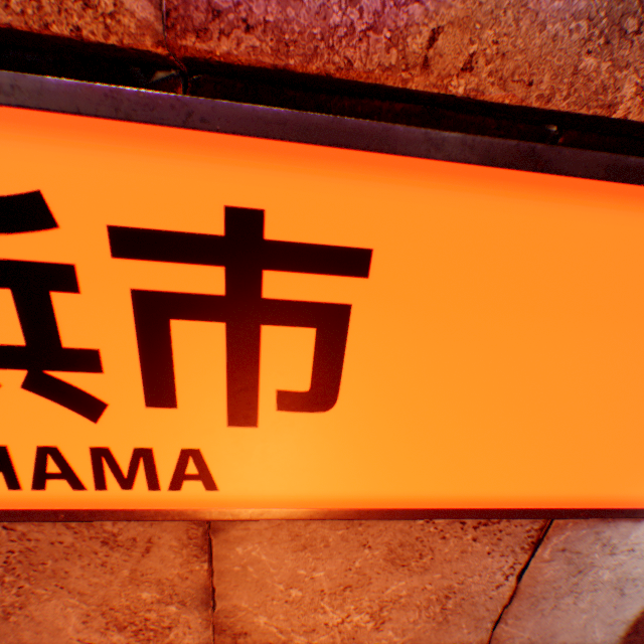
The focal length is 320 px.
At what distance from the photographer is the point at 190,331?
1.13 metres

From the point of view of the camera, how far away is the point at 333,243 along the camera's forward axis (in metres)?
1.05

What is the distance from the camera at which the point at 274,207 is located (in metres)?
0.99

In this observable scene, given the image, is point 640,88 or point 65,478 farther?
point 65,478

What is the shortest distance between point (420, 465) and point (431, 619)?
167cm

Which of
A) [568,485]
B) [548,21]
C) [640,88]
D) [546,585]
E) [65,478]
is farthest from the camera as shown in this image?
[546,585]

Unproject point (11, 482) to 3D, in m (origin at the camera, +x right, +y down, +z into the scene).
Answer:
(-1.28, 0.66, 1.33)

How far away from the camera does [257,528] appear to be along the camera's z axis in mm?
1764

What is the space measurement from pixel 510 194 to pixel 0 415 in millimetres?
1962

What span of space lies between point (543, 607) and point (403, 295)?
2.79 metres

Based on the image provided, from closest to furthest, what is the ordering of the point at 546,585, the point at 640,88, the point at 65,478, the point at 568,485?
the point at 640,88
the point at 65,478
the point at 568,485
the point at 546,585

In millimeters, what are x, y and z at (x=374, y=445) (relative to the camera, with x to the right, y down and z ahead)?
(230, 537, 1403)

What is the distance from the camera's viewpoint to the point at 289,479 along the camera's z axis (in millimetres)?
1442

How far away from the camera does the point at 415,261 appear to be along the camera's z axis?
1095 mm

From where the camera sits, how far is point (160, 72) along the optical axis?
3.05ft

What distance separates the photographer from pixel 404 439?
1403 millimetres

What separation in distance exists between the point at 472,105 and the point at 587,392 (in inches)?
49.2

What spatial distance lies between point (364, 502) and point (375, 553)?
0.69m

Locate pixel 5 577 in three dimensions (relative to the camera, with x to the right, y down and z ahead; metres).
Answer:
(-1.74, 1.40, 1.77)

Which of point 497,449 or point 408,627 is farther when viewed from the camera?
point 408,627

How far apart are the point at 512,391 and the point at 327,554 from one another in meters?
1.45

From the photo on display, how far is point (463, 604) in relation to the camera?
2229 millimetres

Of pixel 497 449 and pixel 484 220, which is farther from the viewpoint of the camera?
pixel 497 449
